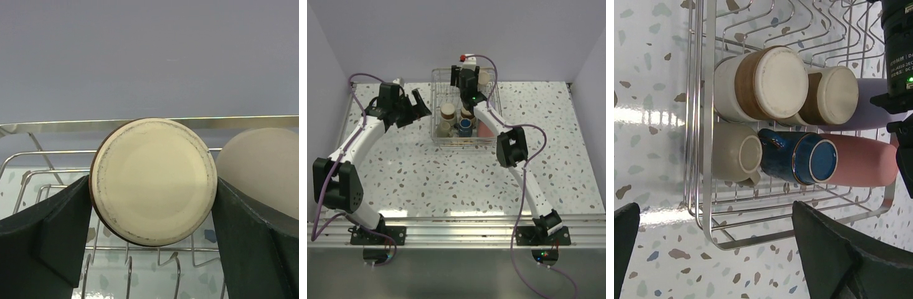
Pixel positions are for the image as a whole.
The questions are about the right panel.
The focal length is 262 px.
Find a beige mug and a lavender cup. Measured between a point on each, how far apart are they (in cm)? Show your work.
Beige mug: pixel (736, 154), depth ~ 25.6 cm
Lavender cup: pixel (865, 116), depth ~ 32.9 cm
Offset across the image ~ 17.2 cm
Depth offset = 32.9 - 25.6 = 7.3 cm
Distance = sqrt(offset across the image**2 + depth offset**2) = sqrt(17.2**2 + 7.3**2) = 18.7 cm
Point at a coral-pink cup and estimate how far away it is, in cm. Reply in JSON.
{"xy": [867, 164], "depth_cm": 31.6}
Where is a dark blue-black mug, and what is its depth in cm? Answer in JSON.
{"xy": [806, 157], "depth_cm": 28.4}
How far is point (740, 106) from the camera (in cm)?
26.2
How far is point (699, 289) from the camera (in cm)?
35.1
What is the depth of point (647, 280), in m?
0.31
